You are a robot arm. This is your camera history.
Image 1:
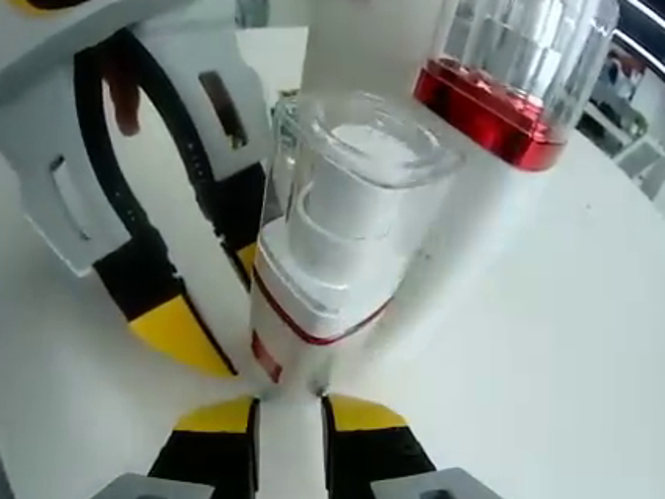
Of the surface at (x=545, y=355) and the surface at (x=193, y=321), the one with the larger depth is the surface at (x=545, y=355).
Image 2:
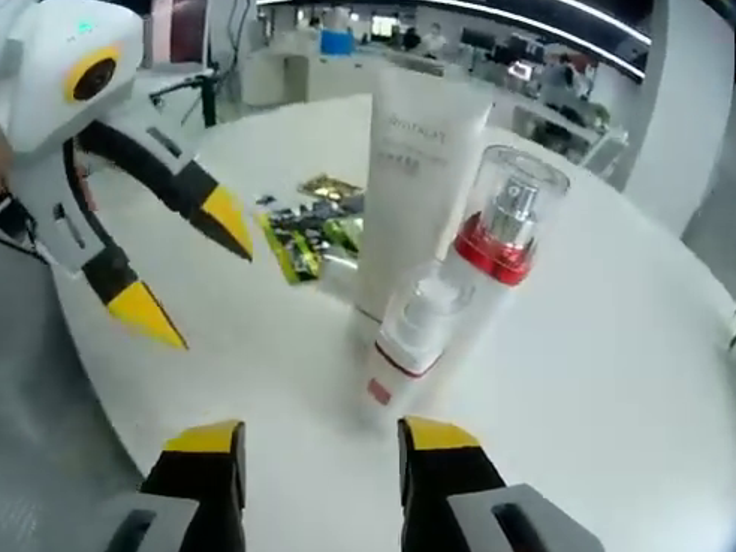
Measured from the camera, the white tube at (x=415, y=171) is six inches away.
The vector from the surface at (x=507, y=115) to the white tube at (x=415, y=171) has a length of ninety-one inches.
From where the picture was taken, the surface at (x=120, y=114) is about four inches away.
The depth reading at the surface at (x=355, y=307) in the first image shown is three inches.
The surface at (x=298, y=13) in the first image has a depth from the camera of one hundred twelve inches.
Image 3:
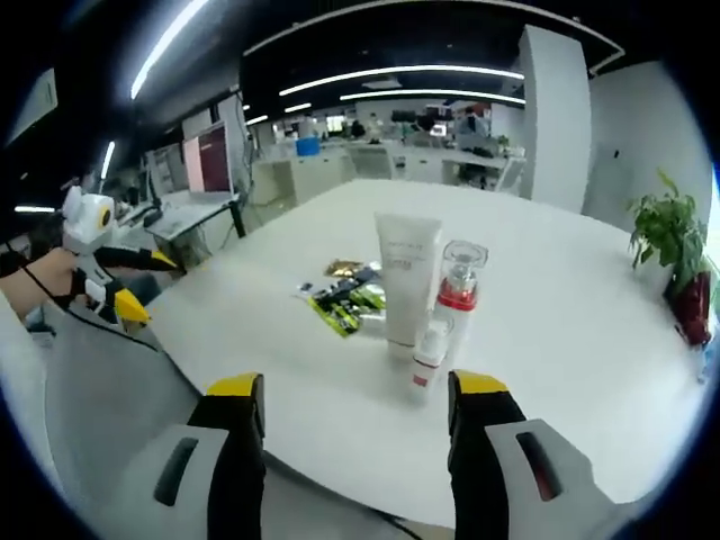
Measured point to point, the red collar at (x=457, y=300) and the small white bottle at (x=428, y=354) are two inches apart.
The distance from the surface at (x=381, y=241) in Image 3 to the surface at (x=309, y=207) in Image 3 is twenty-eight inches.
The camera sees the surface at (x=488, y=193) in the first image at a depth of three inches.
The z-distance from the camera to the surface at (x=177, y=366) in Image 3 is eleven inches.
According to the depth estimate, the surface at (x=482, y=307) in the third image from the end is eight inches from the camera.
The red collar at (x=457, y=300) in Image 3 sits eight inches from the camera.
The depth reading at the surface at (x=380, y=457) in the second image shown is seven inches.
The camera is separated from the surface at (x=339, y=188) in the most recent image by forty-three inches.
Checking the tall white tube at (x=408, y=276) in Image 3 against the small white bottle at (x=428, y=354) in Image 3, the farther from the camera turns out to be the tall white tube.
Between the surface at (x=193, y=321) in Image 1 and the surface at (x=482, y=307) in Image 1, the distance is seven inches.
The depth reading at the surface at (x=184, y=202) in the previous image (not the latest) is six inches.
